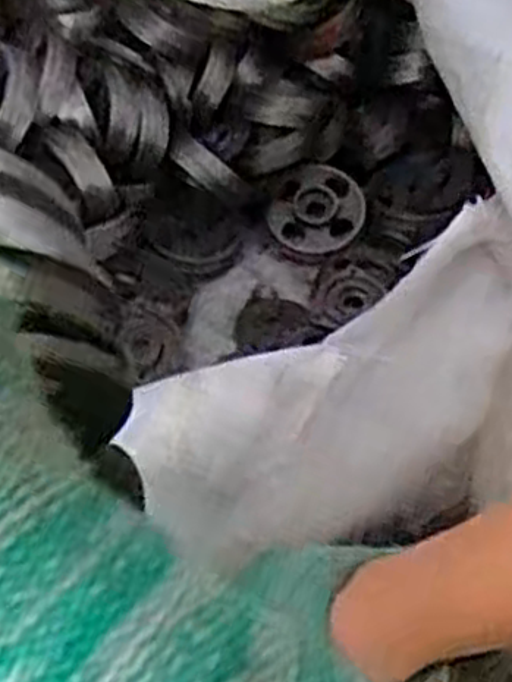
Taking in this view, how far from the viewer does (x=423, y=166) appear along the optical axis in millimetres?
924

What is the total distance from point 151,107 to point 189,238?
0.361 ft

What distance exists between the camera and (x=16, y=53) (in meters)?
0.75

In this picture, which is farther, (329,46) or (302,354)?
(329,46)

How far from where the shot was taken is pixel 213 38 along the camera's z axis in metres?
0.93

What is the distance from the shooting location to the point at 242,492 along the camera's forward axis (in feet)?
1.82

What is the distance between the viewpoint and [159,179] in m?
0.84

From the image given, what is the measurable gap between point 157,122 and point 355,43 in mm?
204

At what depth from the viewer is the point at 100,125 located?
2.711 ft

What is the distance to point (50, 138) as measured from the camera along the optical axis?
2.532 feet

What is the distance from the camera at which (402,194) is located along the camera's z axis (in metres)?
0.91

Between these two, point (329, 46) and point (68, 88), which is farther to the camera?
point (329, 46)

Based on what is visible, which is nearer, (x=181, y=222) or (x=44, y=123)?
(x=44, y=123)

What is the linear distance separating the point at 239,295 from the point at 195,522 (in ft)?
1.19

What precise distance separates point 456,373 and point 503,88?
0.706 ft

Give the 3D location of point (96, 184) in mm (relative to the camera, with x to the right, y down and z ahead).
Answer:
(-118, -117, 774)

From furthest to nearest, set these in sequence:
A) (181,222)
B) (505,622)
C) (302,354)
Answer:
(181,222)
(302,354)
(505,622)

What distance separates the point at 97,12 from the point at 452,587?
0.61 m

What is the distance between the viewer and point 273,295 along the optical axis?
863 mm

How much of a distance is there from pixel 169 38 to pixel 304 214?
18.5 centimetres

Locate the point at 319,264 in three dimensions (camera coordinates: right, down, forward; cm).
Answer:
(5.5, -6.6, 88.5)

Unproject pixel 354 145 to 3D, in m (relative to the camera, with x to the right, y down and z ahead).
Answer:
(0.089, -0.176, 0.914)

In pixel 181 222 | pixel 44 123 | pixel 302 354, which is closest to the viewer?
pixel 302 354
